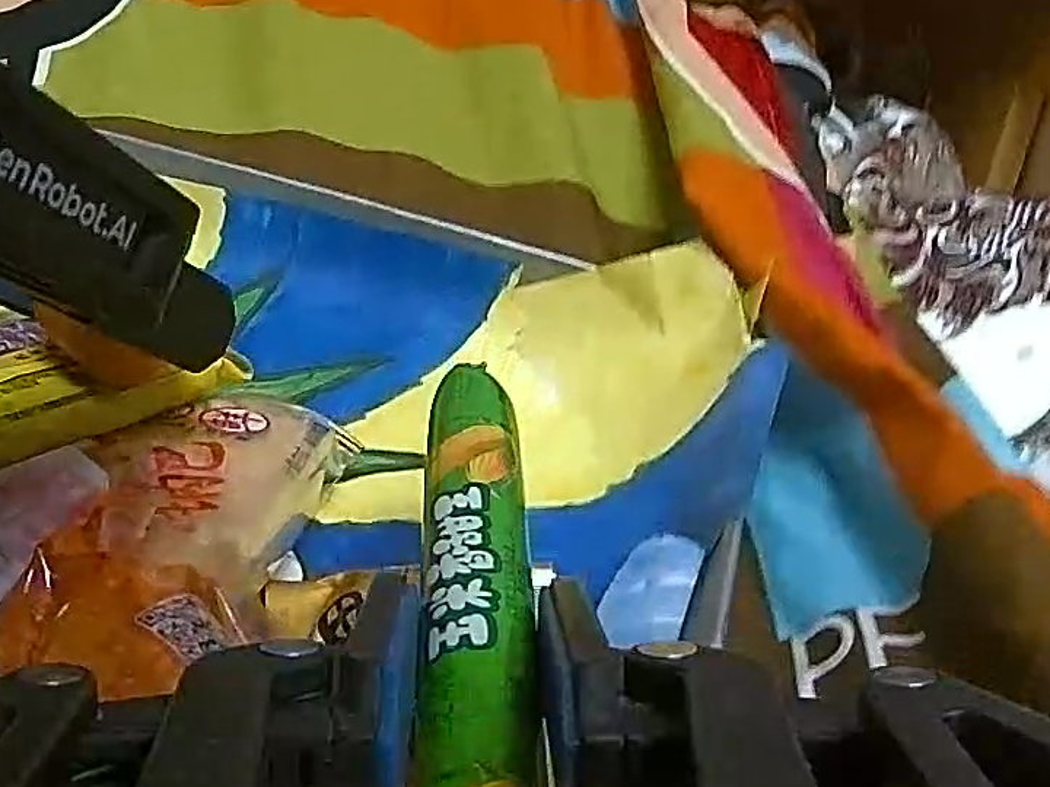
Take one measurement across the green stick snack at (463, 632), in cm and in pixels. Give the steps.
True span ≈ 1.3 cm
Endpoints: (423, 632), (534, 632)
Apparent span = 534 - 423 = 111 px
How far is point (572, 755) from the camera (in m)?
0.095
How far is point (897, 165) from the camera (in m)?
0.488
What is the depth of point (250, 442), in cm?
22.2
